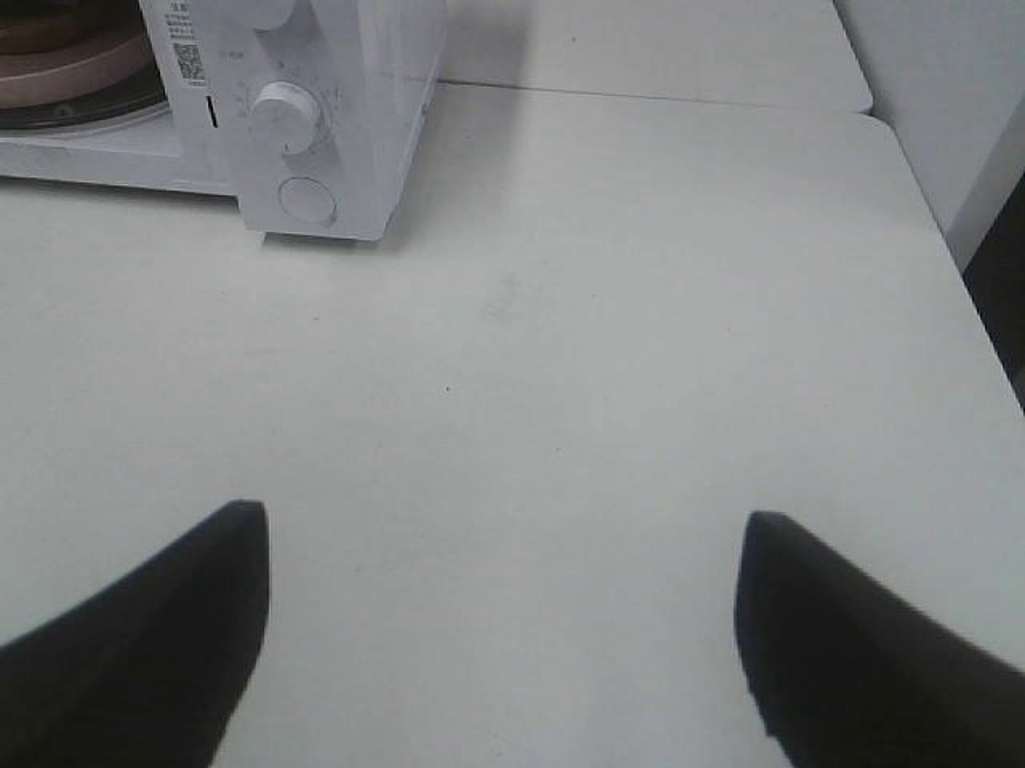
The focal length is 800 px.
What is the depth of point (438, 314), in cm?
51.2
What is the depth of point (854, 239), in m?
0.578
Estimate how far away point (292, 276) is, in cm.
53.1
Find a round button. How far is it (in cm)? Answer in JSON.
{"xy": [285, 116], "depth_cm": 44.9}
